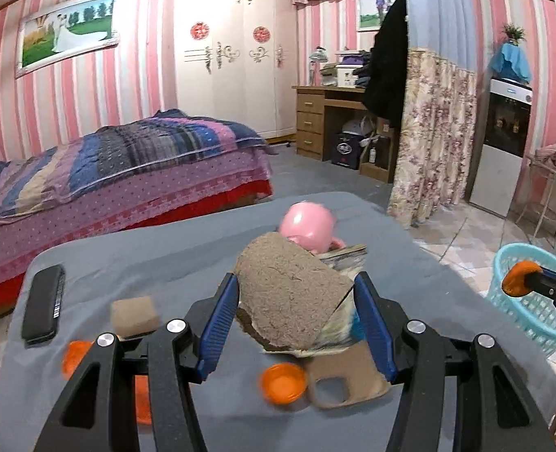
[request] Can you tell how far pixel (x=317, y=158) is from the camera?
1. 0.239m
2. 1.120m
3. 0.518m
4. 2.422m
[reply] 4
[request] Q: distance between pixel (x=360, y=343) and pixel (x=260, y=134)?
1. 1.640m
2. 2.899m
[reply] 2
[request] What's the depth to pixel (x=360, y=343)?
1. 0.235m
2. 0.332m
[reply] 1
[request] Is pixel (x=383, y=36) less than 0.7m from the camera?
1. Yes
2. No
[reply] 2
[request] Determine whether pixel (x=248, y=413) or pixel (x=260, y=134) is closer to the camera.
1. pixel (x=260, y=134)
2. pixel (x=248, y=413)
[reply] 2
